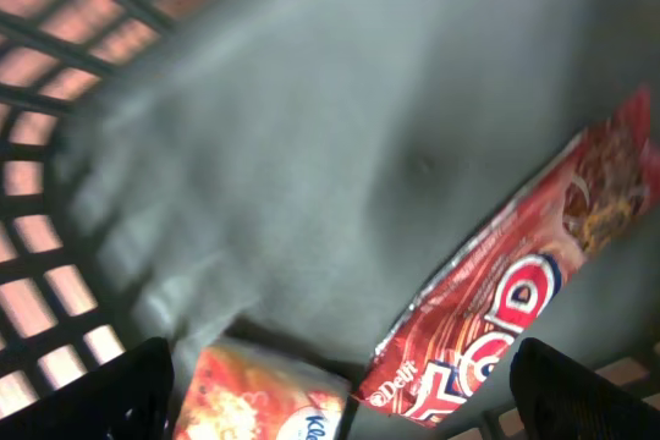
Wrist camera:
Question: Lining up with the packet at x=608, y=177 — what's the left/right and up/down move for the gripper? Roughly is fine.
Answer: 11 cm to the right, then 2 cm up

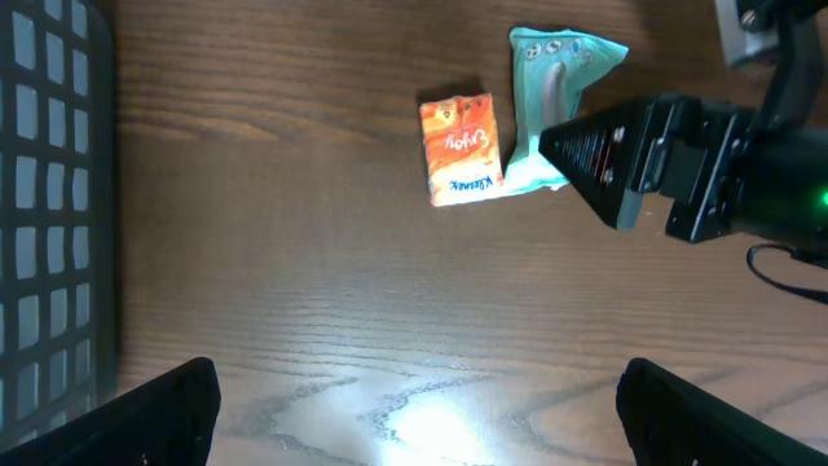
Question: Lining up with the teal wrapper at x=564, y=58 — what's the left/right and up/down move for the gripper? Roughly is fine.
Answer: 10 cm to the right, then 5 cm up

